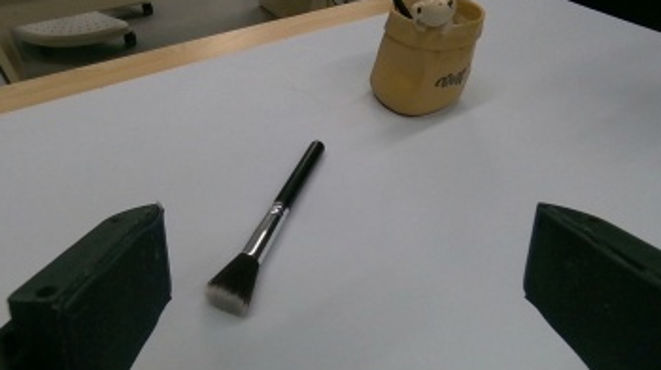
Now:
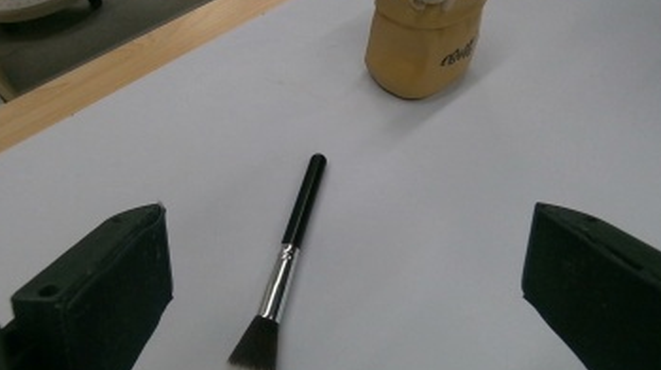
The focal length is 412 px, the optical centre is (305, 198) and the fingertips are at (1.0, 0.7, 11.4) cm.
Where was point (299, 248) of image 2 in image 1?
[289, 209]
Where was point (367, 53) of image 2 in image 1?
[372, 73]
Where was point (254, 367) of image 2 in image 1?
[230, 289]
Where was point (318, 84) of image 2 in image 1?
[325, 94]
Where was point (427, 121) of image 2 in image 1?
[420, 134]
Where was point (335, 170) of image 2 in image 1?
[331, 158]
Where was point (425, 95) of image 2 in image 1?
[420, 113]
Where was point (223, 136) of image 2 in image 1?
[233, 121]
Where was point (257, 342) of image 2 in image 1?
[238, 271]
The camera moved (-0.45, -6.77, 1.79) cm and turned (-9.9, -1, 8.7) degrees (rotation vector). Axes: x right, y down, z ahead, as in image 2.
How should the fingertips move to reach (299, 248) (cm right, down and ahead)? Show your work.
In image 1: (289, 209)
Lens distortion: small
Corrected for the turn = (289, 209) rotated by (9.9, 1, -8.7) degrees = (292, 139)
Parallax in y = 139 − 248 = -109 px
Pixels from centre = 139 − 198 = -59 px
Depth = (focal length × move down − pixels from centre × move ahead) ÷ parallax = (412 × (-6.77) − (-59) × 1.79) ÷ (-109) = (-2789.24 − (-105.61)) ÷ (-109) = -2683.63 ÷ (-109) = 24.6 cm
Right of the camera = (x − centre x) × depth ÷ focal length = (299 − 305) × 24.6 ÷ 412 = -0.4 cm
Down from the camera = (y − centre y) × depth ÷ focal length = (248 − 198) × 24.6 ÷ 412 = 3.0 cm
From the fingertips = (right, down, depth) − fingertips = (-0.4, 3.0, 24.6) − (1.0, 0.7, 11.4) = (-1.4, 2.3, 13.2) cm
Between the fingers? no
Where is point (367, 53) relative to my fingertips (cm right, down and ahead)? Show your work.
In image 1: (372, 73)
Lens distortion: small
Corrected for the turn = (372, 73) rotated by (9.9, 1, -8.7) degrees = (358, -20)
Parallax in y = -20 − 53 = -73 px
Pixels from centre = -20 − 198 = -218 px
Depth = (focal length × move down − pixels from centre × move ahead) ÷ parallax = (412 × (-6.77) − (-218) × 1.79) ÷ (-73) = (-2789.24 − (-390.22)) ÷ (-73) = -2399.02 ÷ (-73) = 32.9 cm
Right of the camera = (x − centre x) × depth ÷ focal length = (367 − 305) × 32.9 ÷ 412 = 5.0 cm
Down from the camera = (y − centre y) × depth ÷ focal length = (53 − 198) × 32.9 ÷ 412 = -11.6 cm
From the fingertips = (right, down, depth) − fingertips = (5.0, -11.6, 32.9) − (1.0, 0.7, 11.4) = (4.0, -12.3, 21.5) cm
Between the fingers? no
